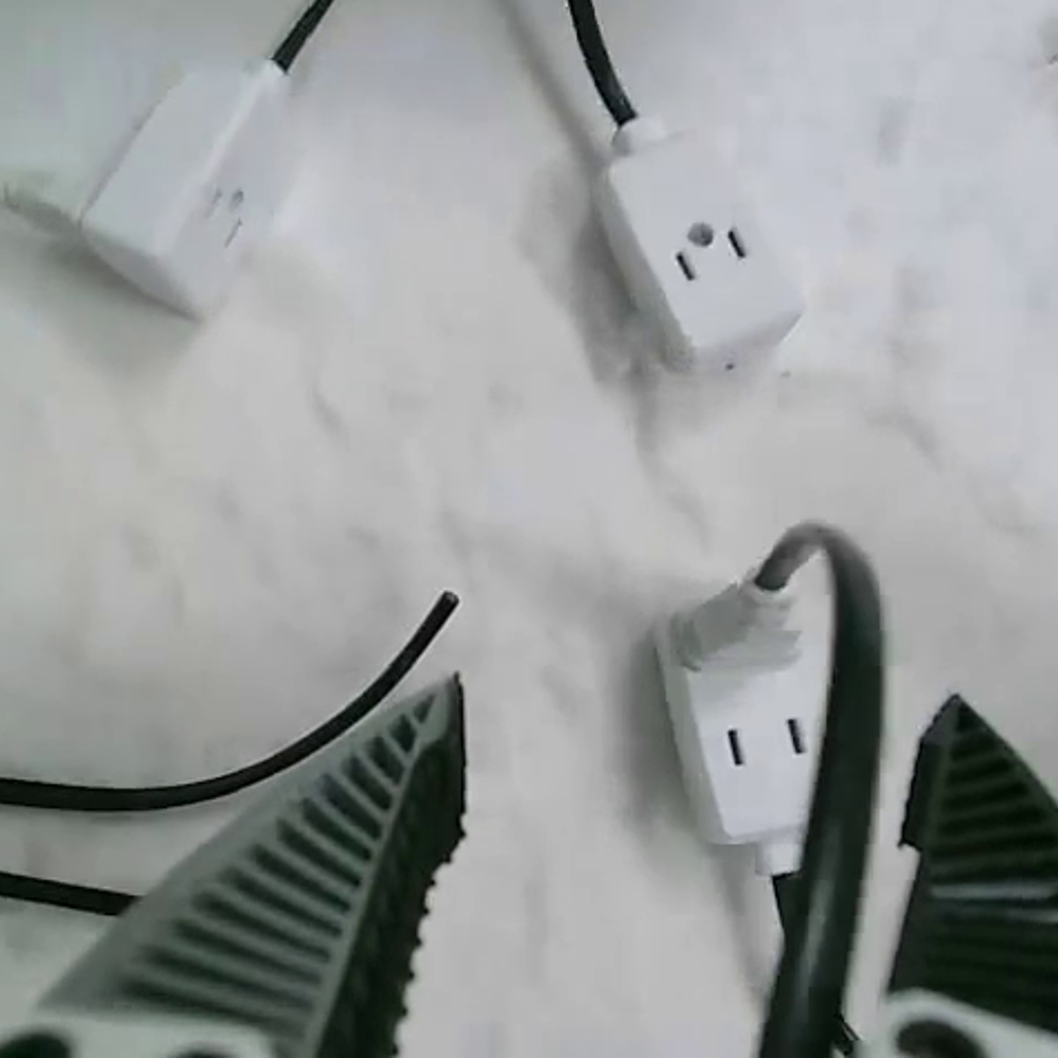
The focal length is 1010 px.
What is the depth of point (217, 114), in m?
0.214
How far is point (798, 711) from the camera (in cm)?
20.9
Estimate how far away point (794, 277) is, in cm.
22.0
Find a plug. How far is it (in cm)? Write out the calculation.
Pixel: (704, 277)
Edge pixels: (628, 126), (747, 356)
Size in pixels = sqrt((747 - 628)^2 + (356 - 126)^2) = 259 px
Physical size ≈ 5.6 cm
Distance = focal length * physical size / size in pixels = 1010 * 5.6 / 259 = 21.8 cm
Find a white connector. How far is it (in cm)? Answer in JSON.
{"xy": [742, 718], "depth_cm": 20.8}
